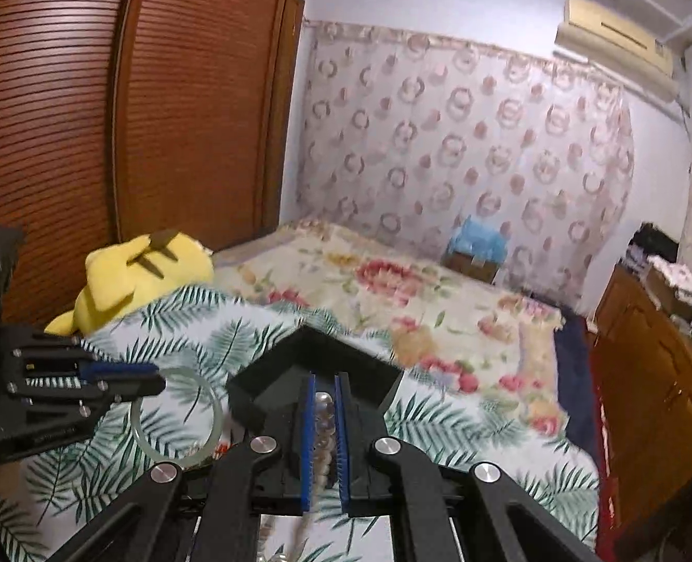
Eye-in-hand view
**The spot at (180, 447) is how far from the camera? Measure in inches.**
9.8

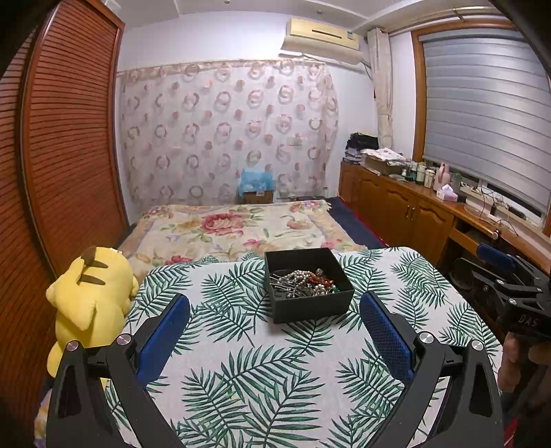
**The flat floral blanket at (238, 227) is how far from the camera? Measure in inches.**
48.5

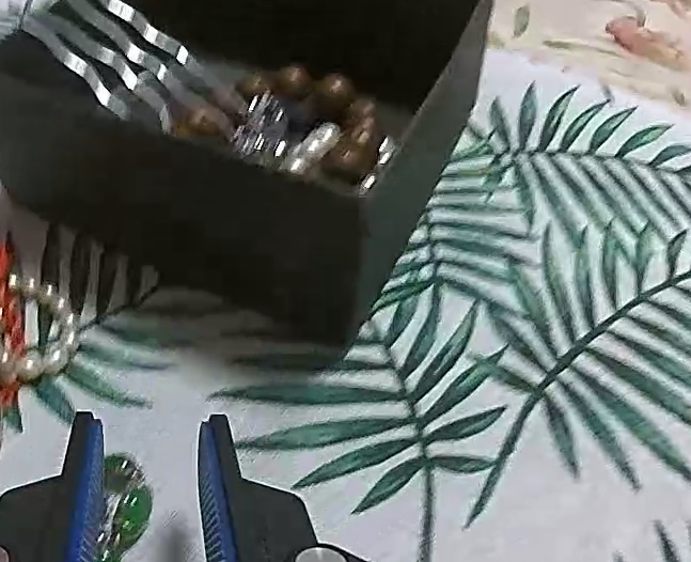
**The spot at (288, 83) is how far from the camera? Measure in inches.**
8.5

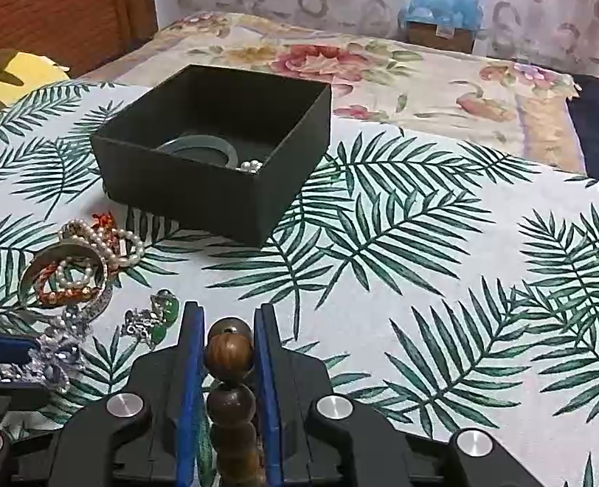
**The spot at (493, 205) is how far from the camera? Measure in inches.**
12.2

